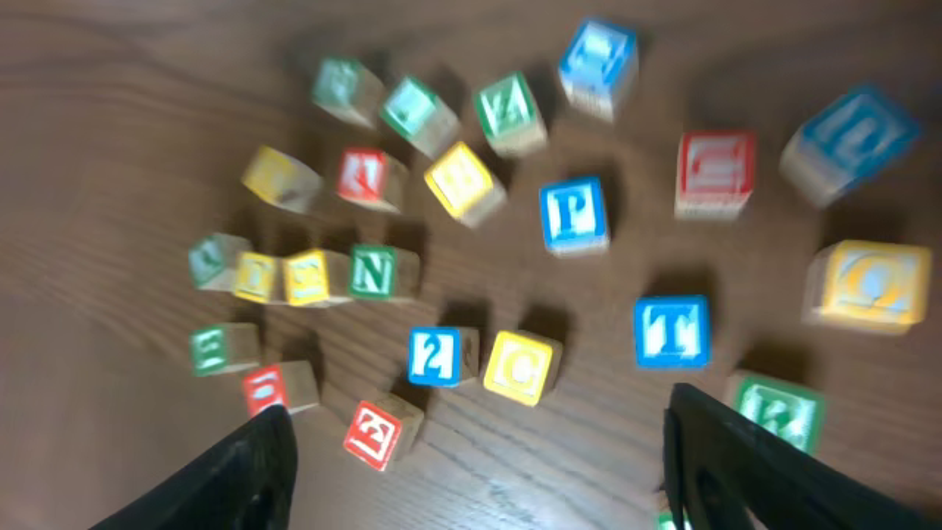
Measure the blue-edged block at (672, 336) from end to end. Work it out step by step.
True size ≈ 3.2 cm
Opposite edges: (672, 296), (672, 368)
Size in the image = 368 - 296 = 72 px
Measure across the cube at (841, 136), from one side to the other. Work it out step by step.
True size ≈ 3.3 cm
Opposite edges: (823, 112), (871, 177)
Size in the image = √((871 - 823)² + (177 - 112)²) = 81 px
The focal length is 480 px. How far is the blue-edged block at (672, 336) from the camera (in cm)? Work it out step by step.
Distance from the camera = focal length × true size / size in the image = 480 × 3.2 / 72 = 21.3 cm
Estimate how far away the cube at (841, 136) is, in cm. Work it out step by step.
Distance from the camera = focal length × true size / size in the image = 480 × 3.3 / 81 = 19.6 cm
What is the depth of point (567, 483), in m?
0.252
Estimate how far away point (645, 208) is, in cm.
25.3
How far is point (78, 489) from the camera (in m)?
0.396
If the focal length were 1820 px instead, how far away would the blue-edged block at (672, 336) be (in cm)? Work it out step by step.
Distance from the camera = focal length × true size / size in the image = 1820 × 3.2 / 72 = 80.9 cm
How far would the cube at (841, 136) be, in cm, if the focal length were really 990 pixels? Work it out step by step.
Distance from the camera = focal length × true size / size in the image = 990 × 3.3 / 81 = 40.3 cm
